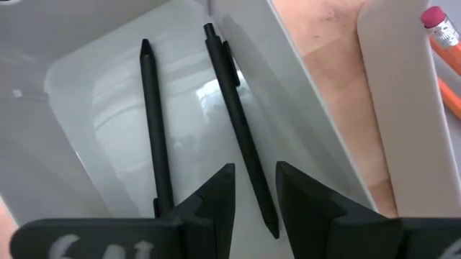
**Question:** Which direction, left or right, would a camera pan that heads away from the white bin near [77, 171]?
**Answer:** Right.

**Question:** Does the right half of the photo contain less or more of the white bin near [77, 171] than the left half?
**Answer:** Less.

